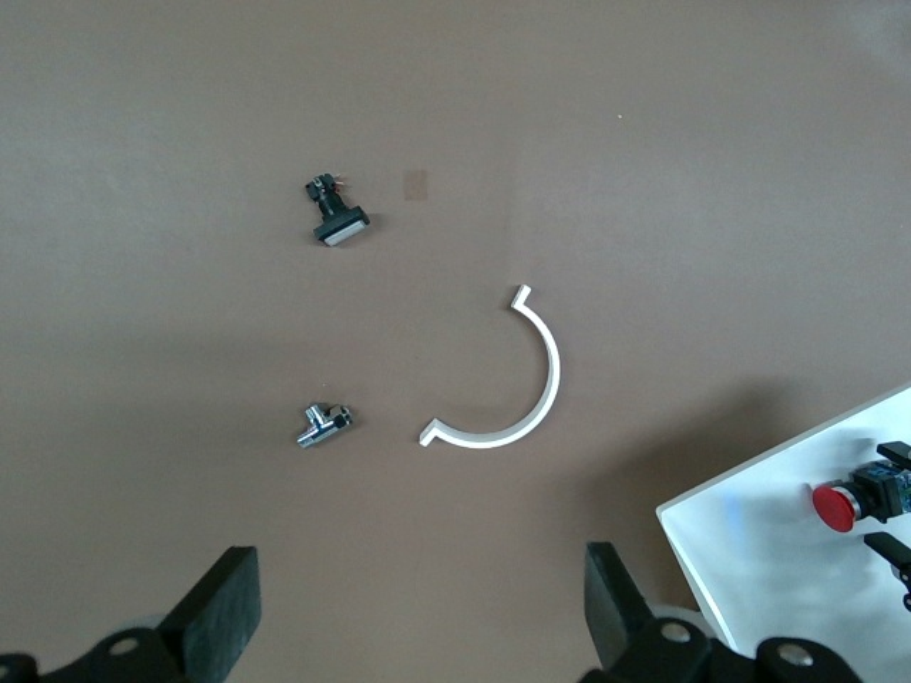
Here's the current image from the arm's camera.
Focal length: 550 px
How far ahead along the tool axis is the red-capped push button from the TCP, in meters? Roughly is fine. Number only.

0.27

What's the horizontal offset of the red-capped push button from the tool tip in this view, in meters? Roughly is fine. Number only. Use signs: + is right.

0.31

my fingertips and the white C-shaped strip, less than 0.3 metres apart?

nope

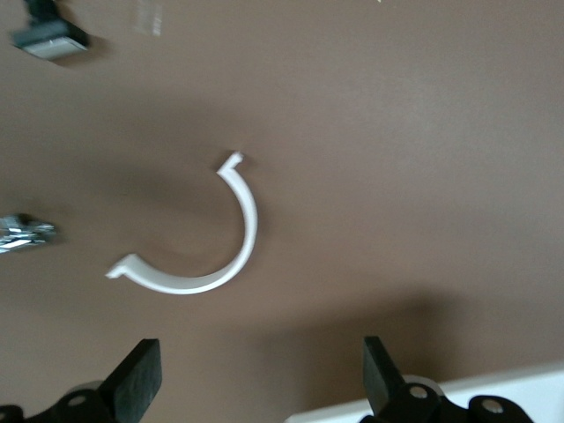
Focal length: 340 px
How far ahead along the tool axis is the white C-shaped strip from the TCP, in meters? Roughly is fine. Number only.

0.21

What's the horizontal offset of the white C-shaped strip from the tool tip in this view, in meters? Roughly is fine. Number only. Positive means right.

-0.16

